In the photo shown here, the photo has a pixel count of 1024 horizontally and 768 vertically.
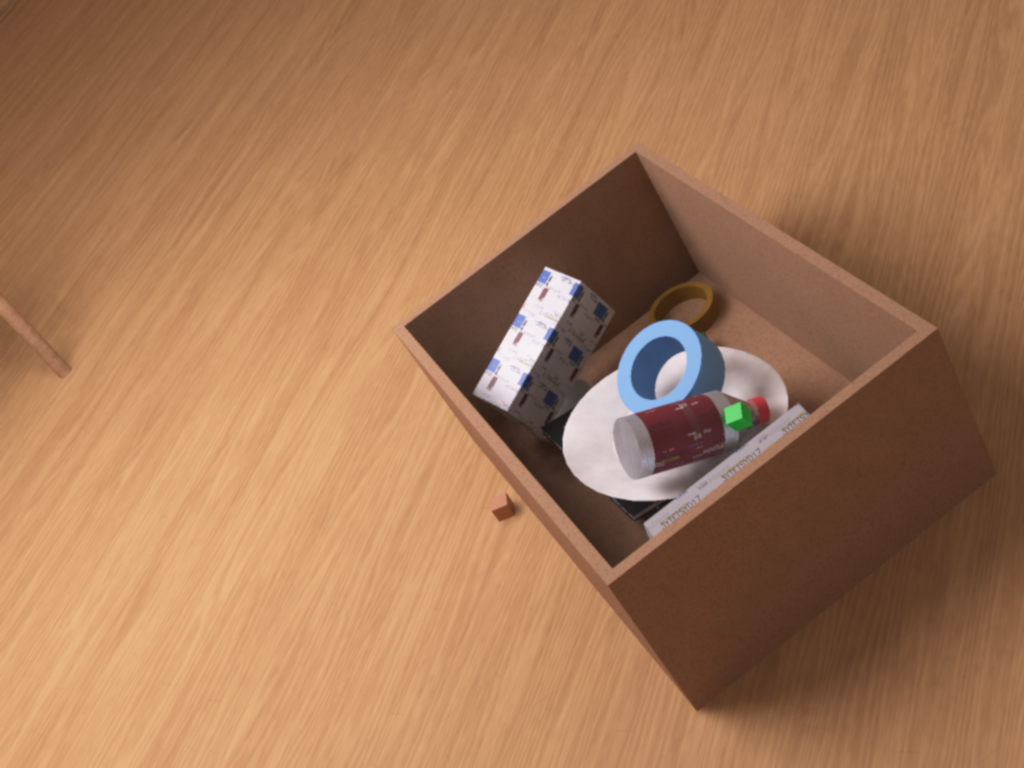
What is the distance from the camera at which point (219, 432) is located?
227.0 cm

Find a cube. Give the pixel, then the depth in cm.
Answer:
[738,416], 148.9 cm

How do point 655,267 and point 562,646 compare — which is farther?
point 655,267

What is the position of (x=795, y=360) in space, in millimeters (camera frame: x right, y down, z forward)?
(347, -29, 1757)

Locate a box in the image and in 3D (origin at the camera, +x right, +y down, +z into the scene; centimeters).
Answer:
[544, 350], at (4.0, -4.1, 176.3)

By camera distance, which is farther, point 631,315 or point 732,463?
point 631,315

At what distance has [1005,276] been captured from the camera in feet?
5.548

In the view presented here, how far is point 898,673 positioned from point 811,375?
44.5cm

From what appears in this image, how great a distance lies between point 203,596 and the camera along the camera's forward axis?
1994 millimetres

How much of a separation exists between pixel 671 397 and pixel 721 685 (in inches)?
12.42

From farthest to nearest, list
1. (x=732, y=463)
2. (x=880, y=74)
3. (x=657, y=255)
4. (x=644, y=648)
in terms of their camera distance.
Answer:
(x=880, y=74) > (x=657, y=255) > (x=644, y=648) > (x=732, y=463)

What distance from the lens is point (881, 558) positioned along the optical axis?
1.482m

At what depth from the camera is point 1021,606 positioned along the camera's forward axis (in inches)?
54.16

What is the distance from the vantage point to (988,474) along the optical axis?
1493mm

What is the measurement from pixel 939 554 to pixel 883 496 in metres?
0.089

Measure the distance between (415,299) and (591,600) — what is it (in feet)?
2.533

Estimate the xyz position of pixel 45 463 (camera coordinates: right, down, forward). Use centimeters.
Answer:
(-80.2, 13.7, 246.5)

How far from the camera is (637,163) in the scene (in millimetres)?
1850

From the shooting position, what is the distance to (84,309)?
281.7 centimetres
